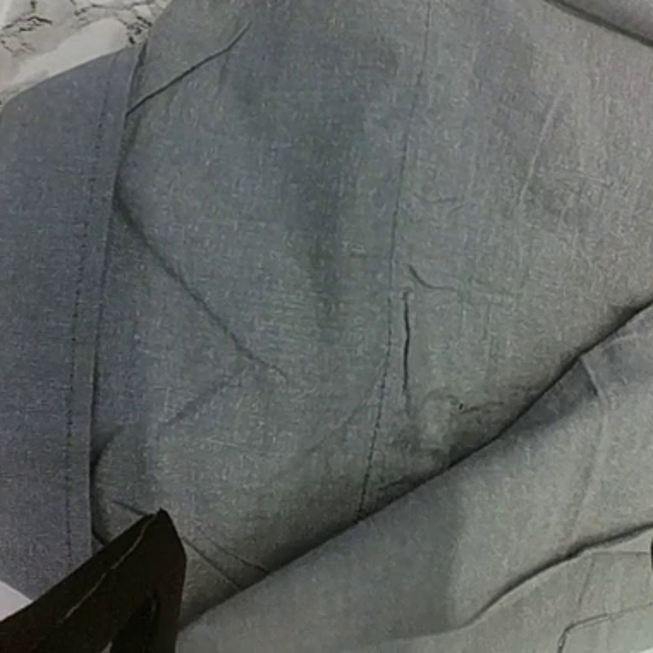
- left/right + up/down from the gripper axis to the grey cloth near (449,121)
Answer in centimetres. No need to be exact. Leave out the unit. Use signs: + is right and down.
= [+1, -5]
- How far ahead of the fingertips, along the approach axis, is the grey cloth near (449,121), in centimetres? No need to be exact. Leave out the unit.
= 11
